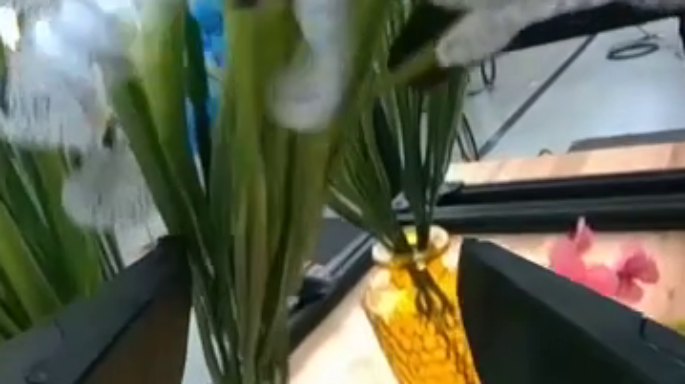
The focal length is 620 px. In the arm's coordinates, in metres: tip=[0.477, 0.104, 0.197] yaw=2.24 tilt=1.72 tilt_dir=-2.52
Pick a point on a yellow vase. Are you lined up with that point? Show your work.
Yellow vase: pixel (418, 333)
Where the gripper would land if lowered vertically: (327, 264)
Offset right in the image ≈ 0.031 m
Offset up in the image ≈ 0.212 m, after correcting for the viewing angle (in raw pixels, the point is below the landing spot)
Image right, in the arm's axes = (cos(yaw), sin(yaw)) = (cos(2.24), sin(2.24)) = (-0.620, 0.784)
Image up, in the arm's axes = (-sin(yaw), cos(yaw)) = (-0.784, -0.620)
Move = offset right × image right + offset up × image up = 0.031 × (-0.620, 0.784) + 0.212 × (-0.784, -0.620) = (-0.185, -0.107) m
Goal = tip + move = (0.477, 0.104) + (-0.185, -0.107) = (0.292, -0.003) m
Length of the move = √((-0.185)² + (-0.107)²) = 0.214 m
Lined up (within 0.02 m)? 0.214 ≥ 0.02, so no
